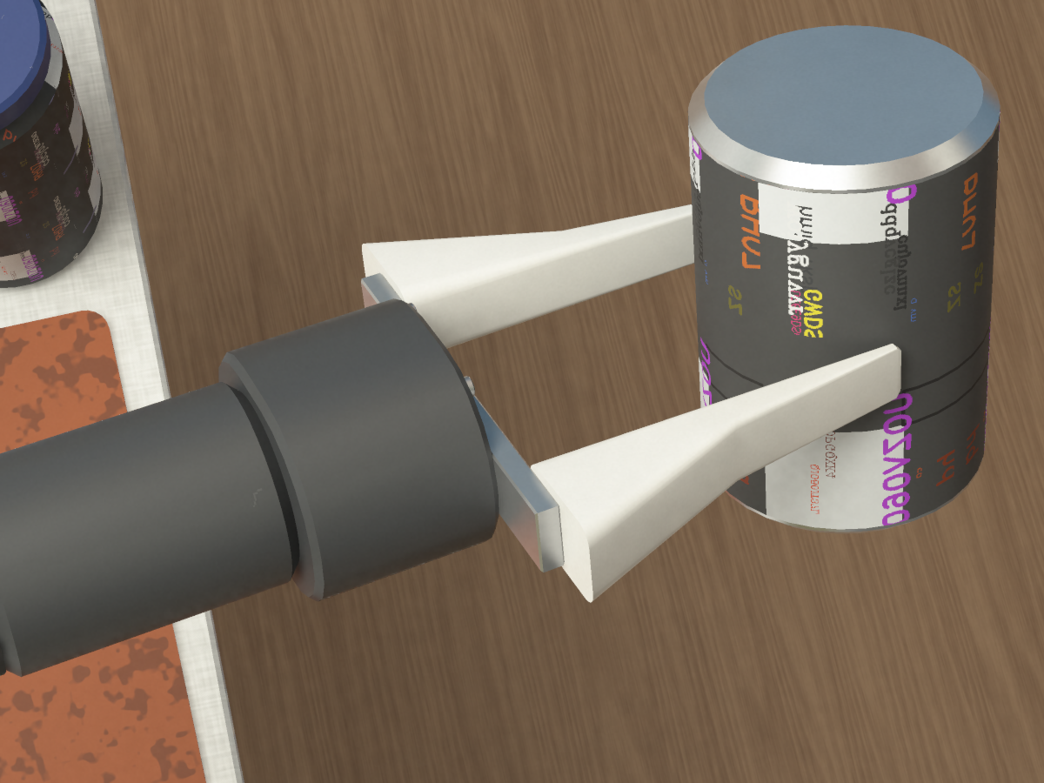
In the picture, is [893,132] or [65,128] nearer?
[893,132]

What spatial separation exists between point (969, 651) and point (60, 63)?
3.630 feet

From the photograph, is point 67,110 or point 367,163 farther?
point 367,163

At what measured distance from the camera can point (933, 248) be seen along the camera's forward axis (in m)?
0.56

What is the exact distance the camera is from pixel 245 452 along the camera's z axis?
1.750ft

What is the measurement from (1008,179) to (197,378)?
66.0 centimetres

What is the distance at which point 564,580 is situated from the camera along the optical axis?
70.12 inches

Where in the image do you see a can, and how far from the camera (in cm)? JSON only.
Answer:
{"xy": [849, 258], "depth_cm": 55.4}

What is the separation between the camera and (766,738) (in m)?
1.75

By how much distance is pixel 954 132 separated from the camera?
0.55 metres

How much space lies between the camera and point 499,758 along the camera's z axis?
5.698 ft

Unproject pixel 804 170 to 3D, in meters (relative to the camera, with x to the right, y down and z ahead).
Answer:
(0.064, -0.051, 0.545)

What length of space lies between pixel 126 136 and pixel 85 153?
987 millimetres

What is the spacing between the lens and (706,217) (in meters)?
0.57

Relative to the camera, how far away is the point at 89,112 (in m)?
0.98

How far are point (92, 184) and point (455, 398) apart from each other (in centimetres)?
42.5

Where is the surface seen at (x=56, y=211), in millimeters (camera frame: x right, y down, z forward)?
(-175, -68, 902)

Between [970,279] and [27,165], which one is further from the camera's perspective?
[27,165]
